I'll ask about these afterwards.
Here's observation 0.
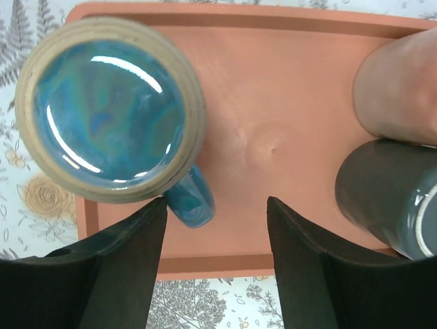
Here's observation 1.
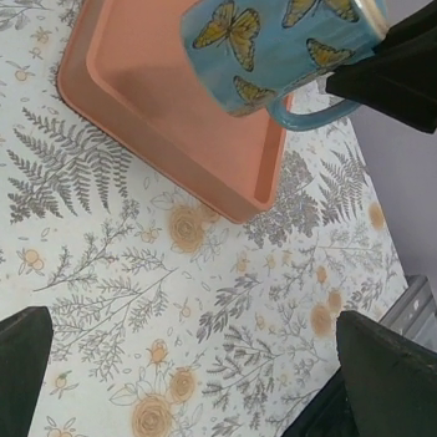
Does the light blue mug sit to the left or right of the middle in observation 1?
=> Right.
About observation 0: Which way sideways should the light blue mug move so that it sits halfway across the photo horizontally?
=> Right.
